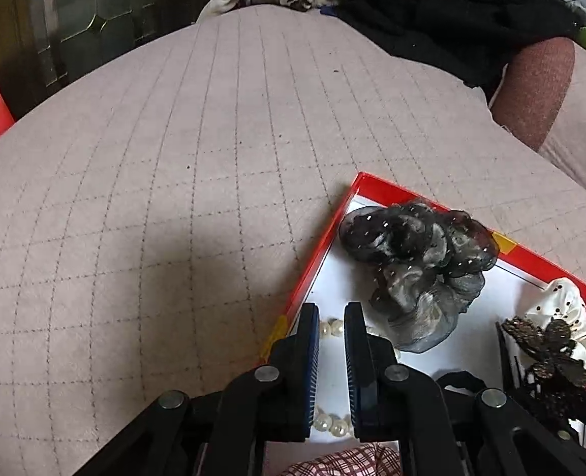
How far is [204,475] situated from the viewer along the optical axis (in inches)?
1.79

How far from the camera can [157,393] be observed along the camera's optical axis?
141 millimetres

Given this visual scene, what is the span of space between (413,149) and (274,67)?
209 mm

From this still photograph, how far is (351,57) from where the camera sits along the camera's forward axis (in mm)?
396

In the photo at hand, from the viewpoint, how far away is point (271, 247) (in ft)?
0.68

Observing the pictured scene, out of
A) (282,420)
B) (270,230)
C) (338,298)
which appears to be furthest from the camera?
(270,230)

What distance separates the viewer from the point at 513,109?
1.291 ft

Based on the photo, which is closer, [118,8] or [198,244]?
[198,244]

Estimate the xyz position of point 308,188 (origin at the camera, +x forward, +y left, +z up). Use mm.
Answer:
(243, -12, 39)

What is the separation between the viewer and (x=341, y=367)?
158 millimetres

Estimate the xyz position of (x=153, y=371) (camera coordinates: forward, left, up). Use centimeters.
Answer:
(14.8, 7.8, -7.2)

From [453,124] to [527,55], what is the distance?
0.24 metres

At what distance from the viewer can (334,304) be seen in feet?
0.59

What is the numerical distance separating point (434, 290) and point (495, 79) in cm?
49.6

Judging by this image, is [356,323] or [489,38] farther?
[489,38]

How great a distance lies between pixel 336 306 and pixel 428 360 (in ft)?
0.21

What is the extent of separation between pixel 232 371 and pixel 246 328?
0.03 metres

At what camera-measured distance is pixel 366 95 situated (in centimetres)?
34.5

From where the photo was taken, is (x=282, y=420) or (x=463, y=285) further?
(x=463, y=285)

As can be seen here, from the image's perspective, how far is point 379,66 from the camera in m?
0.39

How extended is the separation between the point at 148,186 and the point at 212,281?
10.1cm

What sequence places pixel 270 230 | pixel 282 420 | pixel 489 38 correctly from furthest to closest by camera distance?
pixel 489 38 → pixel 270 230 → pixel 282 420

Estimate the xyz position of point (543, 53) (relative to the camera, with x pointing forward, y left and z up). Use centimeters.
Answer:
(32.5, -40.5, 31.3)
